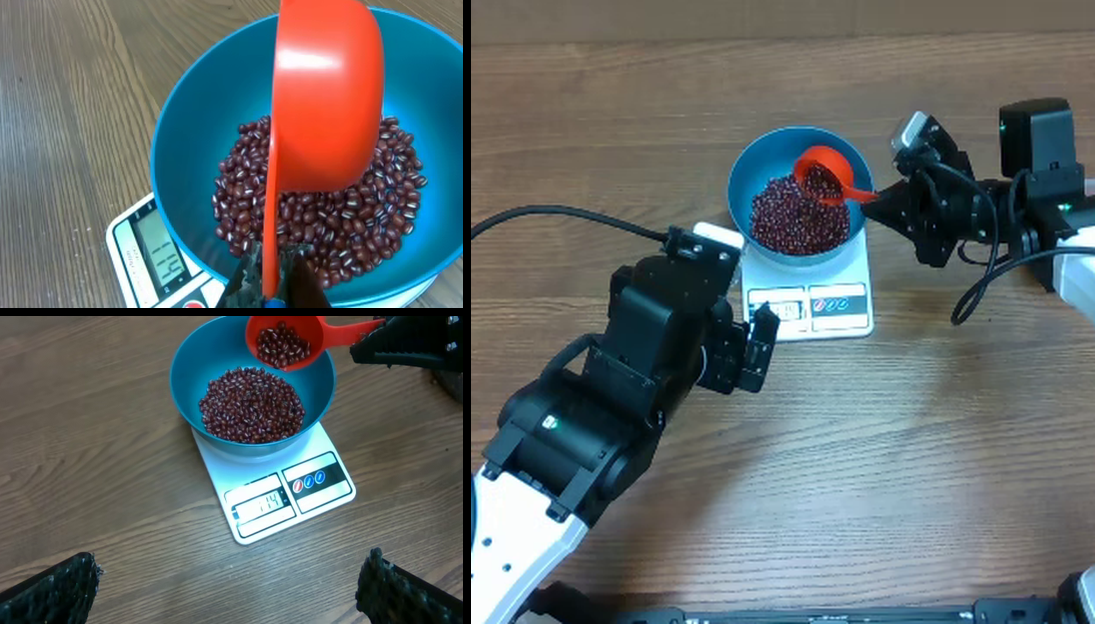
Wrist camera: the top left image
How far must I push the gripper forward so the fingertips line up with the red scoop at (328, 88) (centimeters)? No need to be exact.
About 2cm.

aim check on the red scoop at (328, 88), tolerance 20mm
No.

